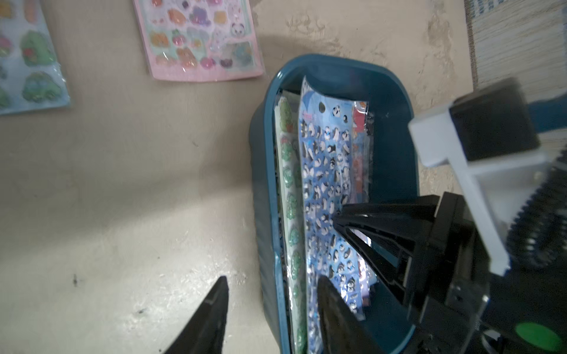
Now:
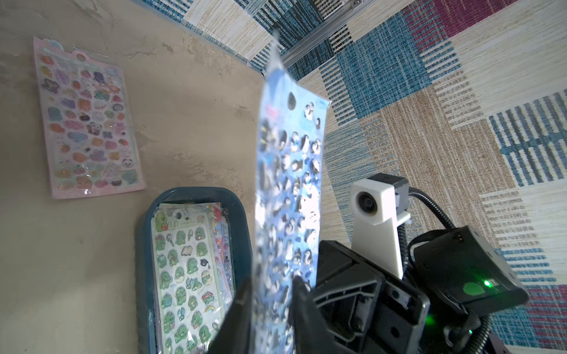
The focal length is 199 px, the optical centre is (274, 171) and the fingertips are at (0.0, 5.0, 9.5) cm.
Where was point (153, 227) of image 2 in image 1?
[277, 121]
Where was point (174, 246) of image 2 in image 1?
[300, 159]
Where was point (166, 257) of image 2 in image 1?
[292, 174]
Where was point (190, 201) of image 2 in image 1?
[324, 93]
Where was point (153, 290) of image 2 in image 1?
[279, 219]
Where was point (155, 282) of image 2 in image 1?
[281, 206]
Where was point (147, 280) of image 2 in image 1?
[270, 205]
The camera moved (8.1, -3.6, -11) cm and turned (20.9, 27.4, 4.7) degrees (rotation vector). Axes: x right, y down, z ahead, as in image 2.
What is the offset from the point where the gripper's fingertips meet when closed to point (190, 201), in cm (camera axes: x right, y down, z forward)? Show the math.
In image 1: (324, 93)
Lens distortion: small
Without the rotation = (324, 93) rotated by (-20.9, -27.4, -4.7) degrees = (223, 171)
Parallax in x = 223 - 190 = 33 px
Pixels from centre = 223 - 274 = -51 px
Depth = (focal length · move right - pixels from centre · move ahead) / parallax = (199 · 8.1 - (-51) · (-11)) / 33 = (1611.9 - 561) / 33 = 1050.9 / 33 = 31.8 cm
Right of the camera ≈ -13.4 cm
Down from the camera ≈ 4.4 cm
From the fingertips = (right, down, depth) - fingertips = (-13.4, 4.4, 31.8) - (0.0, 5.0, 9.5) = (-13.4, -0.6, 22.3) cm
If I closed now, would that point be between the fingertips? no
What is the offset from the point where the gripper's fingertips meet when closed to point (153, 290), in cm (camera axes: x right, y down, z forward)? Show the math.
In image 1: (279, 219)
Lens distortion: small, but non-square pixels can throw off triangulation
Depth by eye ≈ 23.1 cm
Right of the camera ≈ -14.0 cm
Down from the camera ≈ 13.0 cm
From the fingertips = (right, down, depth) - fingertips = (-14.0, 13.0, 23.1) - (0.0, 5.0, 9.5) = (-14.0, 8.0, 13.6) cm
If I closed now, would that point be between the fingertips? no
